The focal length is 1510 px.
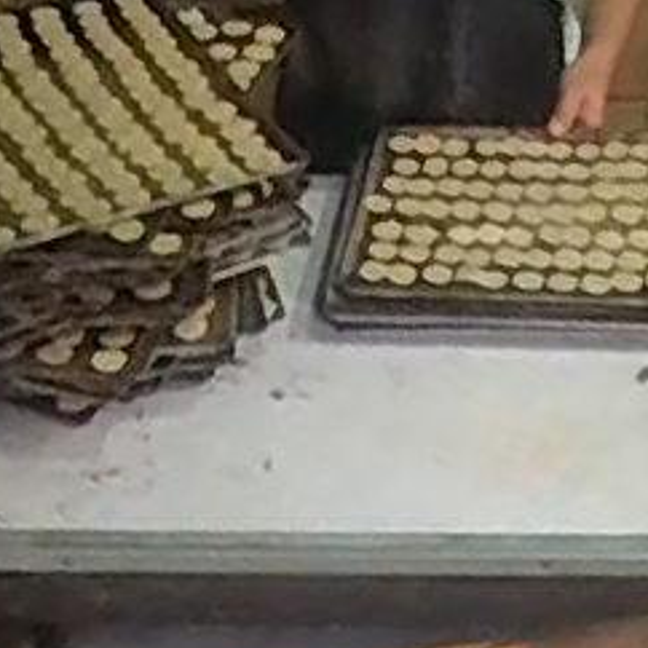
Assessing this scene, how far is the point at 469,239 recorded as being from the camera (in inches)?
64.76

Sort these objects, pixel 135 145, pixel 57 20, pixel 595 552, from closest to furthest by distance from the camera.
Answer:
pixel 595 552, pixel 135 145, pixel 57 20

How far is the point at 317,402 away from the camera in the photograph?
148.0cm

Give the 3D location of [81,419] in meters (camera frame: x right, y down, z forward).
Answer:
(-0.233, 0.093, 1.480)

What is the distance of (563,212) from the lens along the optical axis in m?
1.666

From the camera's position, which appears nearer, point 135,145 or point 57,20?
point 135,145

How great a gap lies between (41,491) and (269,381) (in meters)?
0.248

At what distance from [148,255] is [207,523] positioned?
0.244m

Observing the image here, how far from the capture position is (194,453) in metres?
1.433

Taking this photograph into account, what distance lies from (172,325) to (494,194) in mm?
471

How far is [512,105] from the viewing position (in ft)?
6.487

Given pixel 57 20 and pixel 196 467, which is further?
pixel 57 20

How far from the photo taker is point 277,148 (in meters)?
1.444

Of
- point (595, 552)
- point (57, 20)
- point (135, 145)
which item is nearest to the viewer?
point (595, 552)

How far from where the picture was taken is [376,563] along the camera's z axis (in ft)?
4.271

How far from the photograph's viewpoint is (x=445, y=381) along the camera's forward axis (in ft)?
4.930

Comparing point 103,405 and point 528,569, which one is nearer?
point 528,569

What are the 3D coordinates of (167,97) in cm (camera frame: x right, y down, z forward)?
(-15.2, -22.1, 151.7)

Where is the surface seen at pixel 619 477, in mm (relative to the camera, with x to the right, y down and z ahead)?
(267, 139, 1339)

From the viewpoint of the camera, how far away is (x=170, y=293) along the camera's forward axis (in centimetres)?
139.3

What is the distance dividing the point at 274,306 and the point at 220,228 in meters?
0.161

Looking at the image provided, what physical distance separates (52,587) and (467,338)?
0.478 metres

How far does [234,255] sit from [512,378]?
30.1cm
